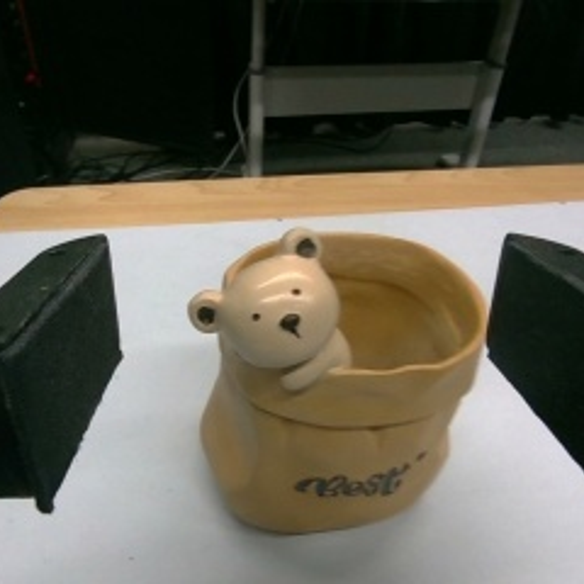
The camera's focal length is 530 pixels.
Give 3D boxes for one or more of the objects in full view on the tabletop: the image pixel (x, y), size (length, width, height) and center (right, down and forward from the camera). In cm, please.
1. tan ceramic bear pot: [349, 361], [8.4, 6.5, 10.4], [1.7, 2.8, 16.8] cm

